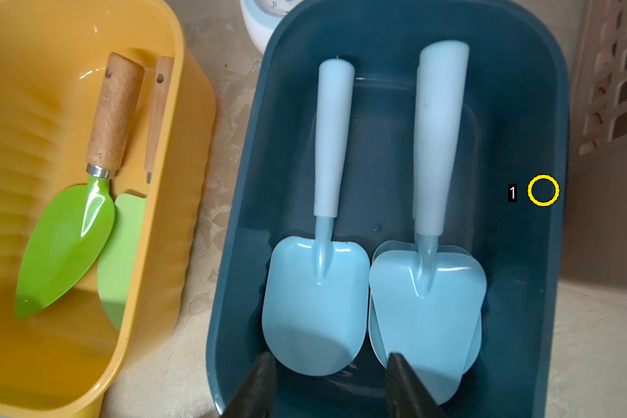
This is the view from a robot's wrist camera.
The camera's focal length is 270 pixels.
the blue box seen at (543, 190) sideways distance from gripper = right: 11 centimeters
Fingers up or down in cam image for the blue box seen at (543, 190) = up
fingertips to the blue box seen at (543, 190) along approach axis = 7 centimeters
